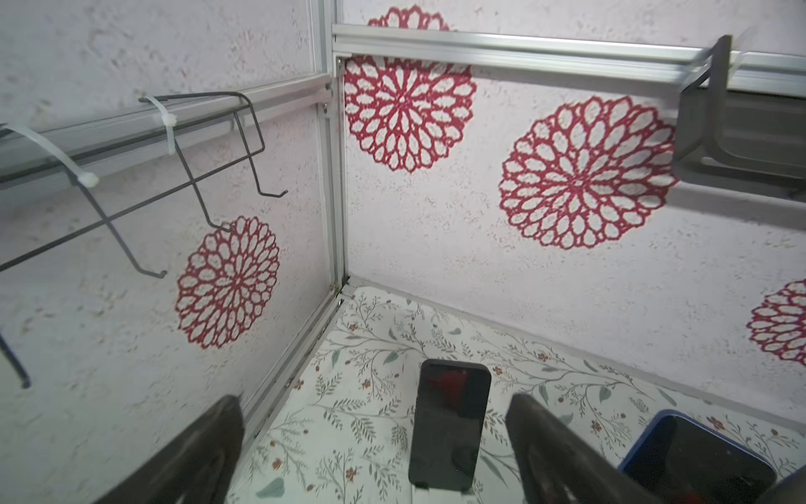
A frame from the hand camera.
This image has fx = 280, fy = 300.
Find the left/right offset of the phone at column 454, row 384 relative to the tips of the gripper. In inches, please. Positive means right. 3
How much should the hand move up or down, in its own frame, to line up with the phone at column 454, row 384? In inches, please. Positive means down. 6
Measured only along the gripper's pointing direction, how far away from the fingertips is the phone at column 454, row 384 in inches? 5
